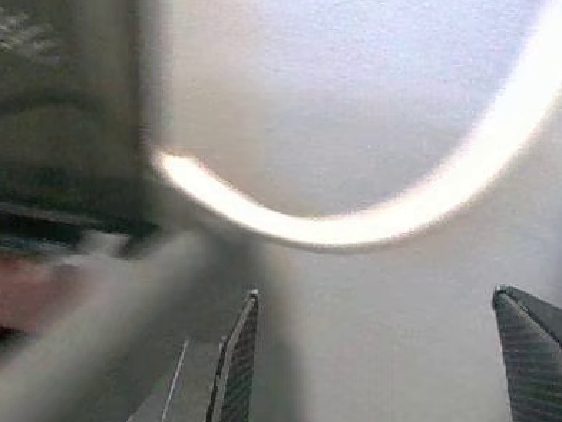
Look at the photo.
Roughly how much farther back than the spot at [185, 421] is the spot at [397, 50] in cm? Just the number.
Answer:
37.5
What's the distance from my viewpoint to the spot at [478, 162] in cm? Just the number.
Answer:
35.1
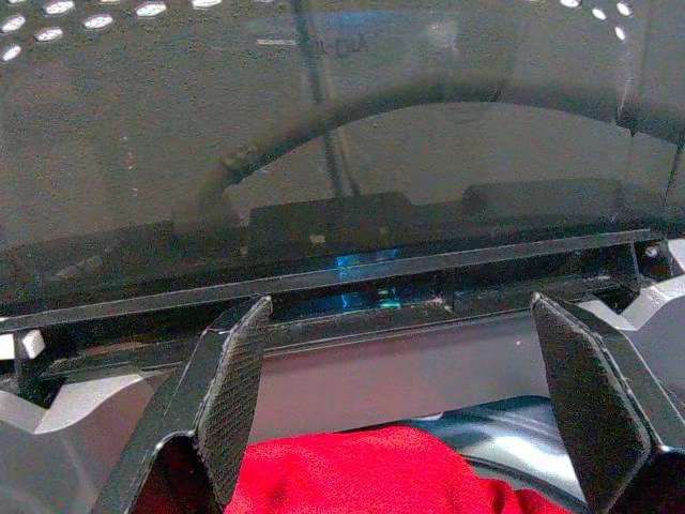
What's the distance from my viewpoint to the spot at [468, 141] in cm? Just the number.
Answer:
20.3
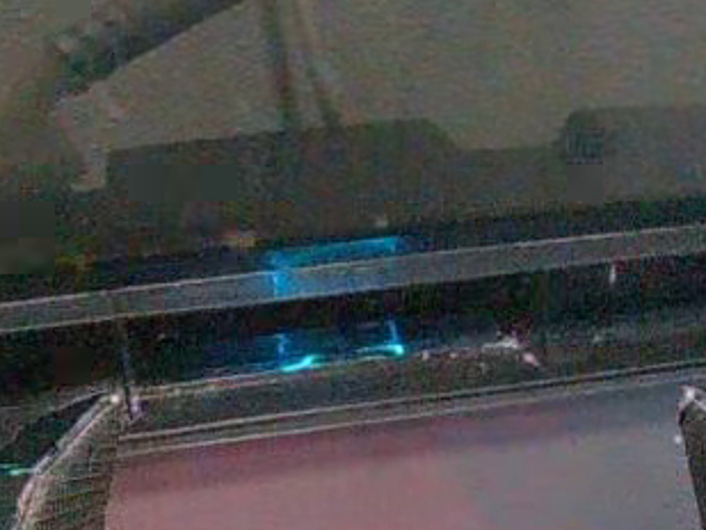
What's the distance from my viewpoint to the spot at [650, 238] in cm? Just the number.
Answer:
22.4
